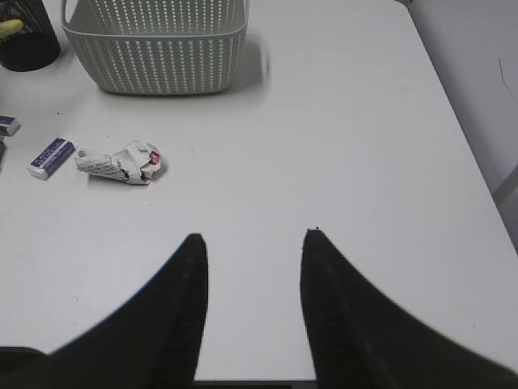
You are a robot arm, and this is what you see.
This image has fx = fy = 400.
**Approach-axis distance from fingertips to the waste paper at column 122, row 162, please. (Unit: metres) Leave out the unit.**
0.279

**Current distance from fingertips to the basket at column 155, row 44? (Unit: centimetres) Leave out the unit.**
36.8

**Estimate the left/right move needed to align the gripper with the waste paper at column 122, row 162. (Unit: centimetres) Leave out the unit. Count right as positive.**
-13.1

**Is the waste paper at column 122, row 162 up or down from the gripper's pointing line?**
down

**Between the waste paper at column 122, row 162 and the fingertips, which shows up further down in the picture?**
the fingertips

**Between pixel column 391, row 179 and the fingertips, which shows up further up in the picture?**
pixel column 391, row 179

